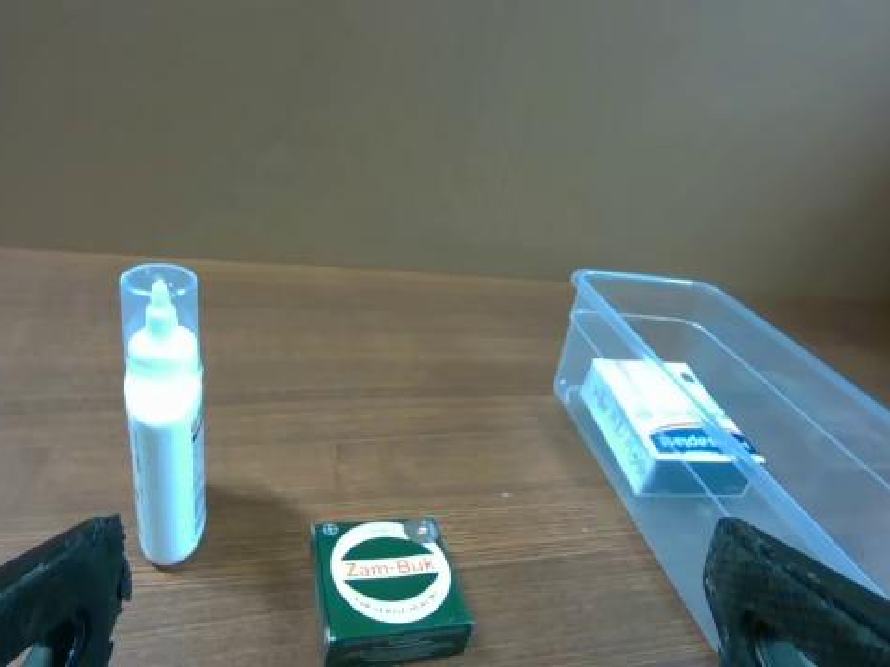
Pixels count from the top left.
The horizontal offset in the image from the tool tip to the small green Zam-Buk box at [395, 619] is 0.4 inches left.
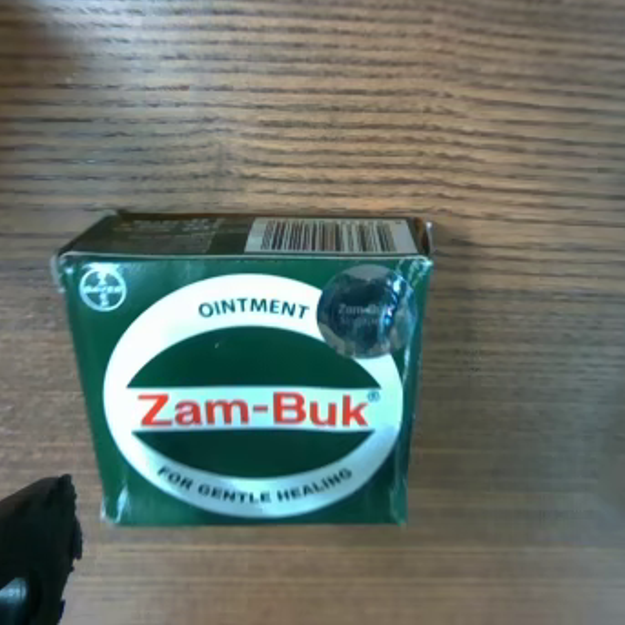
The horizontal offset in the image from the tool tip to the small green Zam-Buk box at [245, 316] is 0.8 inches left.
